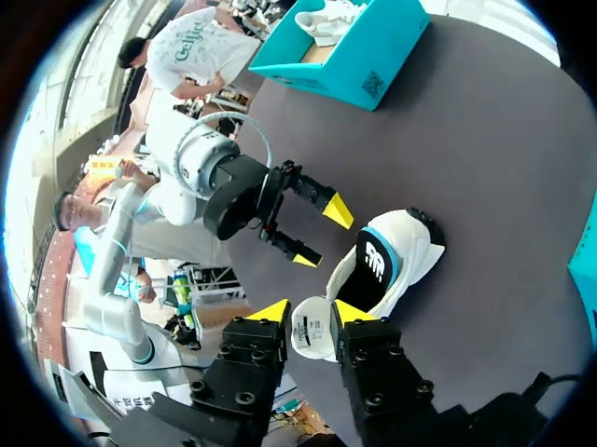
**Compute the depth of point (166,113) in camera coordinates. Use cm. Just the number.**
23.0

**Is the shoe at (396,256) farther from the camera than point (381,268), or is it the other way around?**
point (381,268)

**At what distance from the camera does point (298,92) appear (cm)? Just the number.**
45.0

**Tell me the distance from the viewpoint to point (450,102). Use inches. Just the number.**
7.8

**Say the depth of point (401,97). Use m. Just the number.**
0.256

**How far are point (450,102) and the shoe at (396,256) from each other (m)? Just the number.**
0.257

